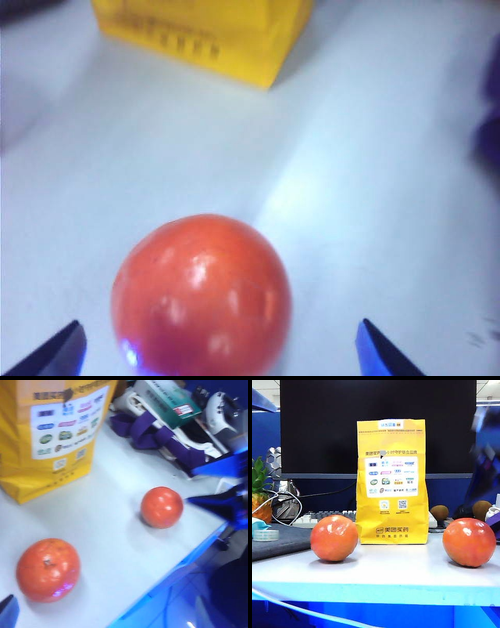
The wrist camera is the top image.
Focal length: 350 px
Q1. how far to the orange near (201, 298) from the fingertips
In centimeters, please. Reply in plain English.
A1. Roughly 4.4 cm.

